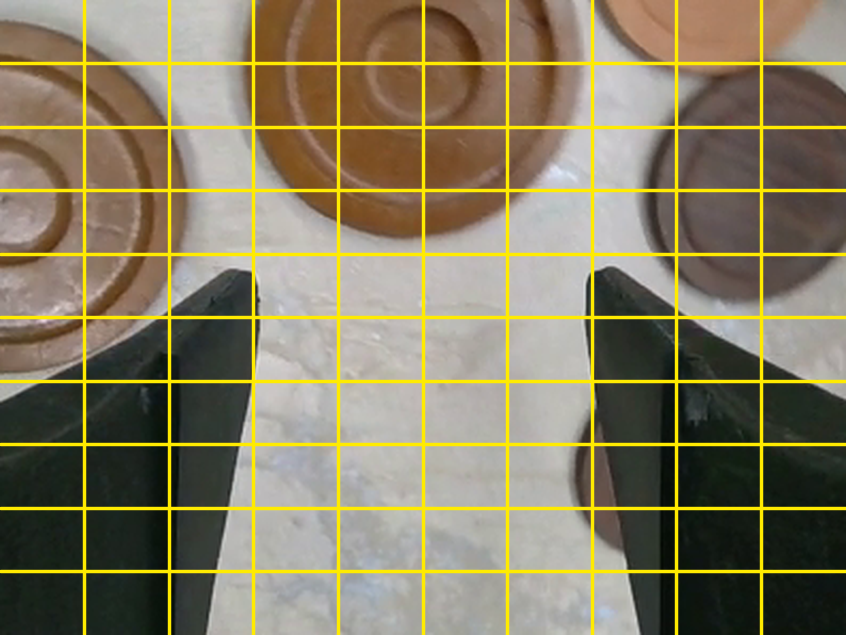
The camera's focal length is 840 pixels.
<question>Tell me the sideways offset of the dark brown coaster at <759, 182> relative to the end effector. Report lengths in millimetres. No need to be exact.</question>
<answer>The left/right gap between the gripper fingers and the dark brown coaster at <759, 182> measures 123 millimetres to the right.</answer>
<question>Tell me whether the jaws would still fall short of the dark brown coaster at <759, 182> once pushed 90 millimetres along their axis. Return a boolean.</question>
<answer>true</answer>
